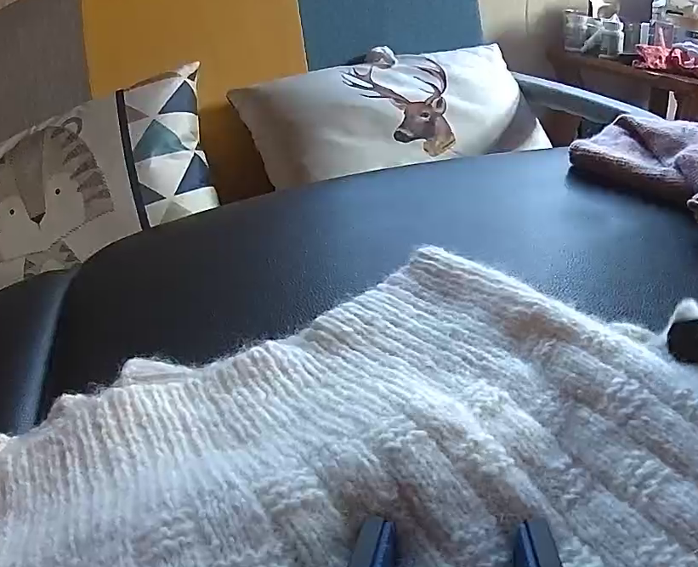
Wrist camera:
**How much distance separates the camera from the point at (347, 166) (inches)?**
30.4 in

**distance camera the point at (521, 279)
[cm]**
27.3 cm

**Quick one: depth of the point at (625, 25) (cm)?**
112.7 cm

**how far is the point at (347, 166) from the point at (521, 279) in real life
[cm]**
53.7 cm

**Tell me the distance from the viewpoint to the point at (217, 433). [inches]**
6.1 in

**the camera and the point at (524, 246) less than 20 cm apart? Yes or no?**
no

